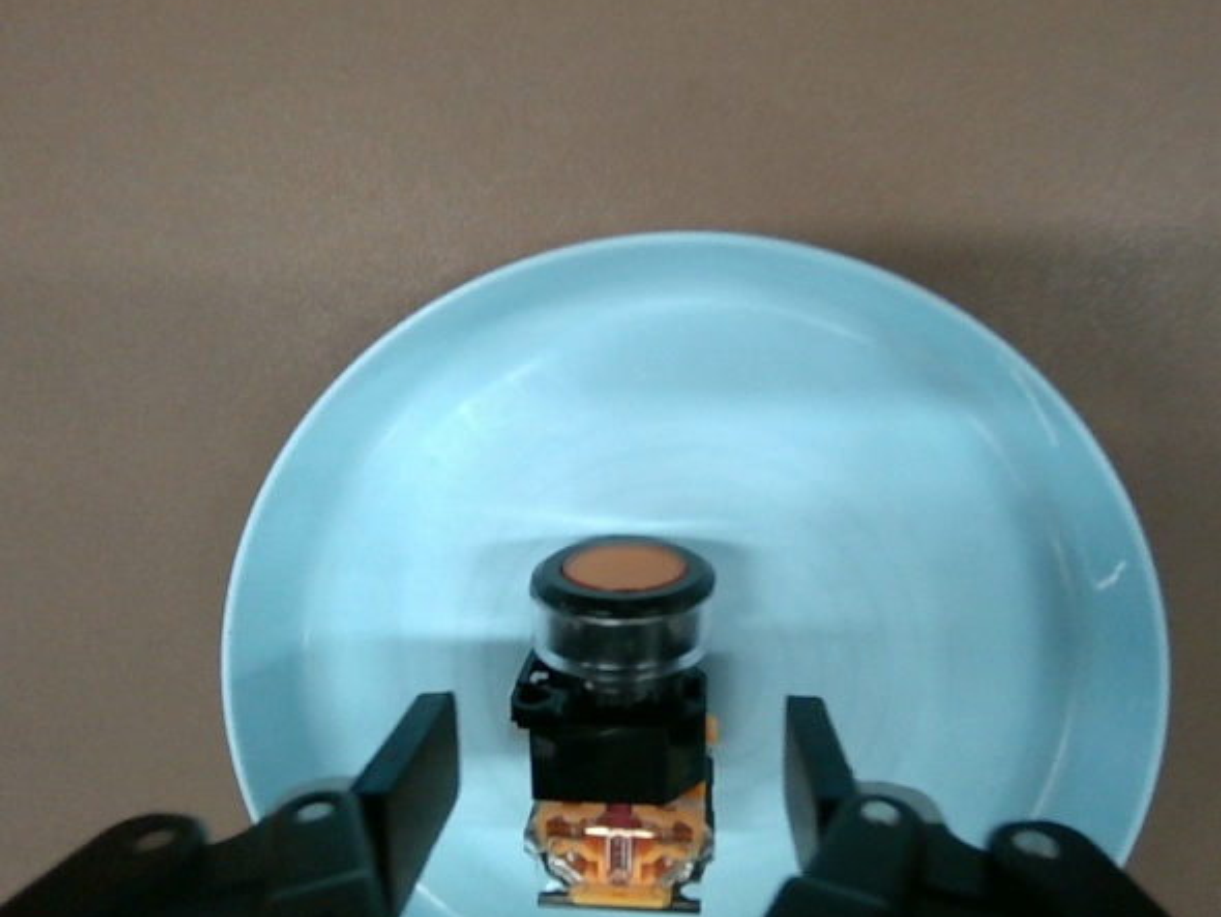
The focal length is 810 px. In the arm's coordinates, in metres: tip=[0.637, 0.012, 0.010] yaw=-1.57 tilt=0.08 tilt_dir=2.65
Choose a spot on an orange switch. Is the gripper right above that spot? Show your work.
Orange switch: at (617, 665)
Where the gripper would land: (618, 759)
Offset right in the picture: about 0.003 m
Offset up in the picture: about 0.028 m
Picture right, in the arm's axes = (cos(yaw), sin(yaw)) = (cos(-1.57), sin(-1.57)) = (0.001, -1.000)
Picture up, in the arm's axes = (-sin(yaw), cos(yaw)) = (1.000, 0.001)
Move = offset right * picture right + offset up * picture up = 0.003 * (0.001, -1.000) + 0.028 * (1.000, 0.001) = (0.028, -0.003) m
Goal = tip + move = (0.637, 0.012) + (0.028, -0.003) = (0.665, 0.009) m
Distance to move = sqrt(0.028^2 + (-0.003)^2) = 0.028 m
Lined up (within 0.02 m)? 0.028 >= 0.02, so no
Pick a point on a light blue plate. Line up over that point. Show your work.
Light blue plate: at (828, 427)
Where the gripper would land: (618, 759)
Offset right in the picture: about 0.043 m
Offset up in the picture: about 0.067 m
Picture right, in the arm's axes = (cos(yaw), sin(yaw)) = (cos(-1.57), sin(-1.57)) = (0.001, -1.000)
Picture up, in the arm's axes = (-sin(yaw), cos(yaw)) = (1.000, 0.001)
Move = offset right * picture right + offset up * picture up = 0.043 * (0.001, -1.000) + 0.067 * (1.000, 0.001) = (0.067, -0.043) m
Goal = tip + move = (0.637, 0.012) + (0.067, -0.043) = (0.704, -0.031) m
Distance to move = sqrt(0.067^2 + (-0.043)^2) = 0.080 m
Already lined up (within 0.02 m)? 0.080 >= 0.02, so no
